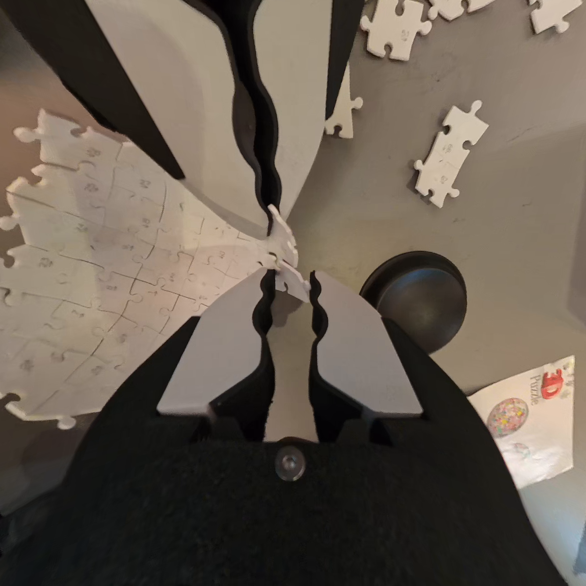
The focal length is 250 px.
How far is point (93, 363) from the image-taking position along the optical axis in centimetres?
13.1

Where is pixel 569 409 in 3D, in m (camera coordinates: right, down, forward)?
(0.276, 0.116, 0.245)

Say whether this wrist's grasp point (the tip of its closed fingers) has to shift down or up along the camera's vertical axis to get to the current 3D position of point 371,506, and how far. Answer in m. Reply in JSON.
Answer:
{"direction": "down", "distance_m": 0.048}

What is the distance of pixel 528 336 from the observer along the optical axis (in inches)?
8.52

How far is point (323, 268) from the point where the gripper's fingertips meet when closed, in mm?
45

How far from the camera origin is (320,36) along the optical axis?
0.246ft

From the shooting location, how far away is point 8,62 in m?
0.131

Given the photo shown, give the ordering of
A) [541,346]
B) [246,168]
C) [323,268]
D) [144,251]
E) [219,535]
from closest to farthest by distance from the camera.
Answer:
[219,535]
[246,168]
[144,251]
[323,268]
[541,346]

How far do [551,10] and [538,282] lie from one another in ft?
0.583

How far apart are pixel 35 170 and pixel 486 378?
33.5 centimetres

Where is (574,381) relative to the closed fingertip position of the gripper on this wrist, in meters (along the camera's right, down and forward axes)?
(0.271, 0.095, 0.093)

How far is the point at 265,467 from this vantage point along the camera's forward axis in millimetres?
49

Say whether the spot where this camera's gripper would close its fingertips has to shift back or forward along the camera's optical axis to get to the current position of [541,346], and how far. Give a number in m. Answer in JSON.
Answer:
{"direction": "forward", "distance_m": 0.078}

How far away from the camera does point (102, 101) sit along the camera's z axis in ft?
0.199

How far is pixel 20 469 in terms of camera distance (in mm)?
196

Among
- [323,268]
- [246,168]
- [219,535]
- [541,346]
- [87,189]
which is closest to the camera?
[219,535]

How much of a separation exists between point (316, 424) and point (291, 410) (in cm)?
2.7

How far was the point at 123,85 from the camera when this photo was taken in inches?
2.38

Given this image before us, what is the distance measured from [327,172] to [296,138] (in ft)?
0.249

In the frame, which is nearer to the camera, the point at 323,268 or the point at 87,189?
the point at 87,189

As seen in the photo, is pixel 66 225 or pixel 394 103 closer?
pixel 66 225

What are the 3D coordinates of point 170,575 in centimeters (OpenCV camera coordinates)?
(-1.8, 4.2, 3.7)

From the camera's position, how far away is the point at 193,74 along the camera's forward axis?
0.216 feet

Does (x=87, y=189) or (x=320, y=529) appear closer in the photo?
(x=320, y=529)

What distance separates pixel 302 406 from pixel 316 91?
21.0cm

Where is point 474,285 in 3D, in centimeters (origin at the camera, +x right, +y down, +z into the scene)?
(14.6, -0.6, 19.8)

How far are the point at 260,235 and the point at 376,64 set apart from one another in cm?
13.1
